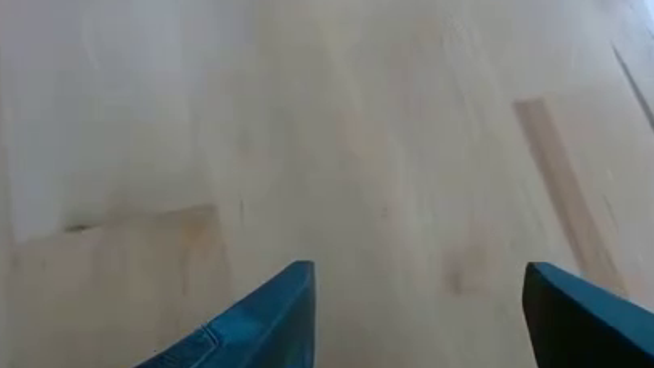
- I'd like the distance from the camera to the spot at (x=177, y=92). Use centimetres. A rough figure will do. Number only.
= 14
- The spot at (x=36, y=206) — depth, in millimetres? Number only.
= 128
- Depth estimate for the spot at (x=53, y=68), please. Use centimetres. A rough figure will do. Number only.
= 14
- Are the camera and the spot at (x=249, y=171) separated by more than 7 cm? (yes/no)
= yes
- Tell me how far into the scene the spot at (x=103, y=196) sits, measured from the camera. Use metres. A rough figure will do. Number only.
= 0.13
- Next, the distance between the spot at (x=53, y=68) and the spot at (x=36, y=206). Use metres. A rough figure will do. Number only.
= 0.04
